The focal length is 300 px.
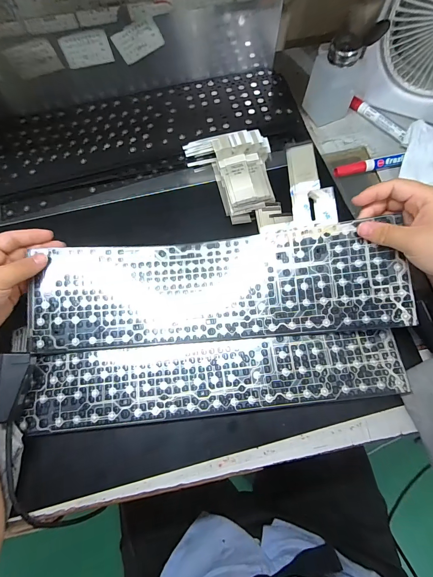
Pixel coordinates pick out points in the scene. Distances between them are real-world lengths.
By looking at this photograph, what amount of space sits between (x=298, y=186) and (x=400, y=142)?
0.220m

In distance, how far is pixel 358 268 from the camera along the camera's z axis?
1.092 ft

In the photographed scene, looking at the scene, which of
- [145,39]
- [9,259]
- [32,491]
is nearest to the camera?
[32,491]

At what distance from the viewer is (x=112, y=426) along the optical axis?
1.045 feet

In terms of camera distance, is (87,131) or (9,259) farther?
(87,131)

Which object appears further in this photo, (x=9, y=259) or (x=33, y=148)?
(x=33, y=148)

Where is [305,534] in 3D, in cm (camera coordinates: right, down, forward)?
(12.8, 35.6, 42.9)

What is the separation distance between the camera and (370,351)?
0.337 m

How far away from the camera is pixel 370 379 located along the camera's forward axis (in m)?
0.325

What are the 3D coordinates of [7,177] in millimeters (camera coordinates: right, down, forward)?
(-292, -155, 414)

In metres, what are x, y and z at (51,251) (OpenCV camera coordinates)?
(-0.195, -0.044, 0.351)

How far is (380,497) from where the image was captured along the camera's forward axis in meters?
0.518

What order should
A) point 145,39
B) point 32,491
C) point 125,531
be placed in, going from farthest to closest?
1. point 125,531
2. point 145,39
3. point 32,491

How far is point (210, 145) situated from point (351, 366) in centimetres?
33.4

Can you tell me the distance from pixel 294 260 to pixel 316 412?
0.171 meters

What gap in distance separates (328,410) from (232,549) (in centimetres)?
28.8

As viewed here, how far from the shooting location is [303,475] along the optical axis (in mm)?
546

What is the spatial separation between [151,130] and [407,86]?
0.379 metres

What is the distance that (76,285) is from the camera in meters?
0.353

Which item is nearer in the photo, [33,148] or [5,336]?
[5,336]

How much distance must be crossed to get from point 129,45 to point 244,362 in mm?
440

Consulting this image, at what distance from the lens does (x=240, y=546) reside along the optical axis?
0.427 m

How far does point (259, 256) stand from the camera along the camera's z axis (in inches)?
14.19
